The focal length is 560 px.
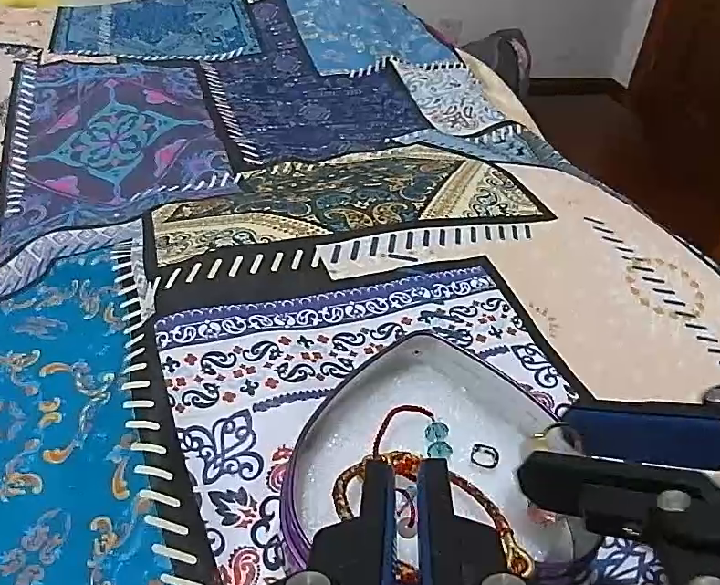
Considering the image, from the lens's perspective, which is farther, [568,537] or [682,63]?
[682,63]

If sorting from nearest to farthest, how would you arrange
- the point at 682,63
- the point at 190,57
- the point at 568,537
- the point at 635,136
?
the point at 568,537
the point at 190,57
the point at 682,63
the point at 635,136

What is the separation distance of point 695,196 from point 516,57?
2.549 feet

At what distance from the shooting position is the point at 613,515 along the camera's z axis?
0.372ft

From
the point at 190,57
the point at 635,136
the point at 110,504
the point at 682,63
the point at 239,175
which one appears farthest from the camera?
the point at 635,136

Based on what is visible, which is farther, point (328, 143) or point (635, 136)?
point (635, 136)

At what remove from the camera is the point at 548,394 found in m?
0.227

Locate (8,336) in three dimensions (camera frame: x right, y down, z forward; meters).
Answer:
(-0.180, 0.019, 0.246)

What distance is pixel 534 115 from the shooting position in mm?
1812

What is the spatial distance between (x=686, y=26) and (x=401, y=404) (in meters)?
2.036

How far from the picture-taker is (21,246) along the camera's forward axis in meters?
0.330

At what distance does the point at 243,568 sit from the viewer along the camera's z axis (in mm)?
164

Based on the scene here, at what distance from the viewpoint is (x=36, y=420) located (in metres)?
0.204

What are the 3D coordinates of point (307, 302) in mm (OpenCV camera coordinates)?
(-23, 4, 251)

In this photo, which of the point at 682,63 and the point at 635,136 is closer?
the point at 682,63

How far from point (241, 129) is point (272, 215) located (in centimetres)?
22.3

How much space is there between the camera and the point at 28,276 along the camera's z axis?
0.308 metres

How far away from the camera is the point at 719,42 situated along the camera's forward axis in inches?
57.96

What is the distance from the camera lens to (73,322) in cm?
25.5

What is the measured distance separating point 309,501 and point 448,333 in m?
0.119

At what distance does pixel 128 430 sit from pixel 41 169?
329mm

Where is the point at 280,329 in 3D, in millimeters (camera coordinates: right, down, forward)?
(-33, 15, 234)

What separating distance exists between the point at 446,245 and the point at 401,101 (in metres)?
0.332
